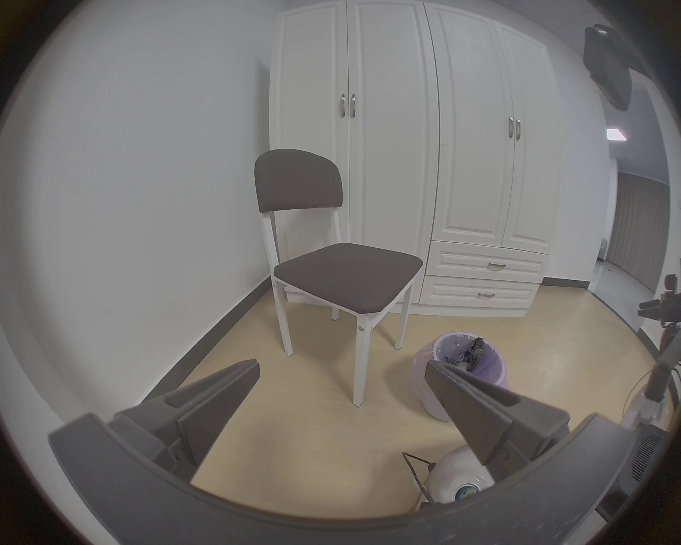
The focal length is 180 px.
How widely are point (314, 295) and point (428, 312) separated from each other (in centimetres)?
81.6

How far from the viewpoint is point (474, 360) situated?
45.8cm

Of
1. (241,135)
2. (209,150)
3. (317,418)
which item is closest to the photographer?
(317,418)

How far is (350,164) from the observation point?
75.2 cm

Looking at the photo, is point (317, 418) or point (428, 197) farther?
point (428, 197)

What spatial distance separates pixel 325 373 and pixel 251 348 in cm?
38.1

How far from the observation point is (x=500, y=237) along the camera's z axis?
29.03 inches

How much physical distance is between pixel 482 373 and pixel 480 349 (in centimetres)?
7.6

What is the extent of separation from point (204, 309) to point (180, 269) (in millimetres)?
229

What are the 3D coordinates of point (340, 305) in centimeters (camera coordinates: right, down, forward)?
(0.1, 6.9, 39.9)

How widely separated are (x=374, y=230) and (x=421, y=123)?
539mm

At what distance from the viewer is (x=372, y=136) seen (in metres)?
0.682

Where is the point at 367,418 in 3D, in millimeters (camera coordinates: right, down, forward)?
(90, 479, 505)

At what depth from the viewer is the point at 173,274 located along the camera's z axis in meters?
0.567

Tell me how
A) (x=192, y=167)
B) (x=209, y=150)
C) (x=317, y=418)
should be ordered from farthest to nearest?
(x=209, y=150) > (x=192, y=167) > (x=317, y=418)

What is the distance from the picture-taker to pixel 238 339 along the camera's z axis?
83.1 cm

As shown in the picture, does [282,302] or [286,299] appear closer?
[282,302]

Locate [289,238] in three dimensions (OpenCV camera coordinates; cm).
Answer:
(-26.8, -18.9, 95.1)

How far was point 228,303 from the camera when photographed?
2.908 feet

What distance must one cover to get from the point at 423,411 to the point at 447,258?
0.692 meters

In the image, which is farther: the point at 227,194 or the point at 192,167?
the point at 227,194

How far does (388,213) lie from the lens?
2.667ft

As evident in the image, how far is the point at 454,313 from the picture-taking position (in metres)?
0.967
